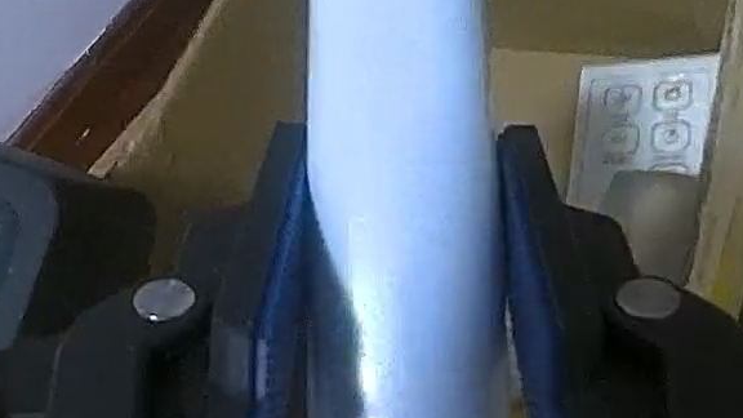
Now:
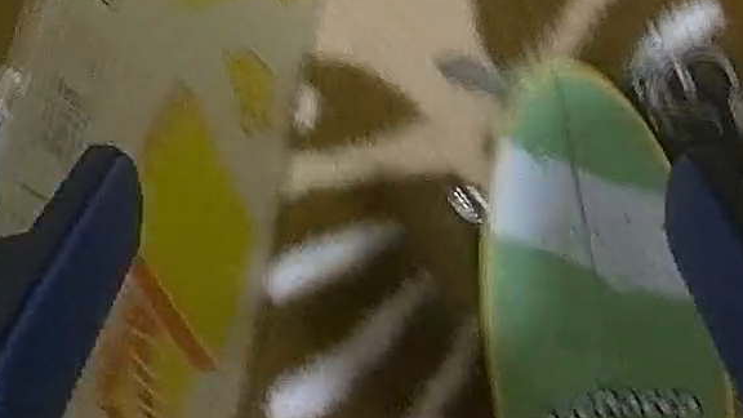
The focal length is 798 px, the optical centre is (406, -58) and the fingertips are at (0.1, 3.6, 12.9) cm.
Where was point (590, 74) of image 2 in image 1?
out of view
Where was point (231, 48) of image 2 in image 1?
out of view
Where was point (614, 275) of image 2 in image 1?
out of view
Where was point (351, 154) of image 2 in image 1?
out of view
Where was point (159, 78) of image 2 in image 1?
[736, 179]
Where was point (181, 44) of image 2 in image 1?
out of view
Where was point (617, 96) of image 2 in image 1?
out of view
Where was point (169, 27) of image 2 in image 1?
out of view
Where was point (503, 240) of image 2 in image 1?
out of view
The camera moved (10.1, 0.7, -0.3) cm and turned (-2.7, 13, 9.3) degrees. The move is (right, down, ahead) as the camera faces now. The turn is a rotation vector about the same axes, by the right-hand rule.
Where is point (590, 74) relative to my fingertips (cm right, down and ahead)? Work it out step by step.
Same point in image 1: out of view, so can't triangulate
Depth ≈ 19.2 cm
Right of the camera = (x - centre x) * depth / focal length = (590 - 406) * 19.2 / 798 = 4.4 cm
Down from the camera = (y - centre y) * depth / focal length = (74 - (-58)) * 19.2 / 798 = 3.2 cm
Offset = (right, down, depth) - fingertips = (4.4, 3.2, 19.2) - (0.1, 3.6, 12.9) = (4.3, -0.4, 6.3) cm
Would closing now pinch that exact spot? no
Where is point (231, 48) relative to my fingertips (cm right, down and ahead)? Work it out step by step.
Same point in image 1: out of view, so can't triangulate
Depth ≈ 20.9 cm
Right of the camera = (x - centre x) * depth / focal length = (231 - 406) * 20.9 / 798 = -4.6 cm
Down from the camera = (y - centre y) * depth / focal length = (48 - (-58)) * 20.9 / 798 = 2.8 cm
Offset = (right, down, depth) - fingertips = (-4.6, 2.8, 20.9) - (0.1, 3.6, 12.9) = (-4.7, -0.8, 8.0) cm
Would closing now pinch that exact spot? no
